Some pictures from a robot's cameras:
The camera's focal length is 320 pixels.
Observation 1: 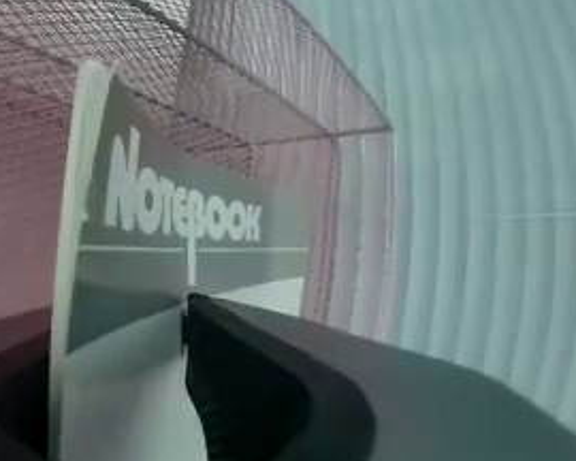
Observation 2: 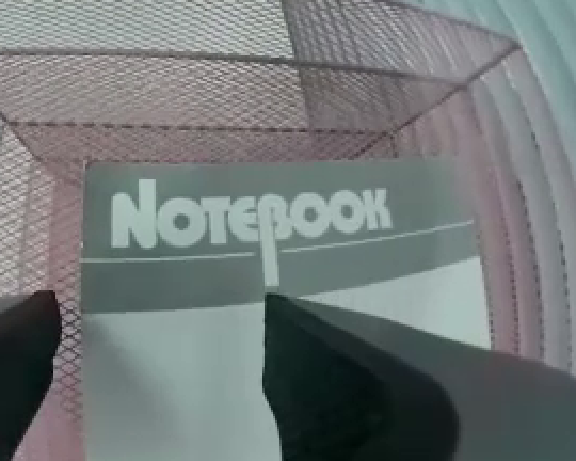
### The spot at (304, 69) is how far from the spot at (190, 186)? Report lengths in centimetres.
9.3 cm

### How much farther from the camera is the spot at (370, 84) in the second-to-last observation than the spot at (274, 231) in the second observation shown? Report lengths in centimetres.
16.5 cm

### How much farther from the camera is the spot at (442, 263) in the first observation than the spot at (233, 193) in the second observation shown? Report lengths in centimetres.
14.4 cm

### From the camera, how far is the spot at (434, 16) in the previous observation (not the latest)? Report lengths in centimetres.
27.5 cm

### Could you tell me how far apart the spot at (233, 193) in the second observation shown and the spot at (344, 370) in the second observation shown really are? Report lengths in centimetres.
8.5 cm

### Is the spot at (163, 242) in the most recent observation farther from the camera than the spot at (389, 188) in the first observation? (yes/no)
No

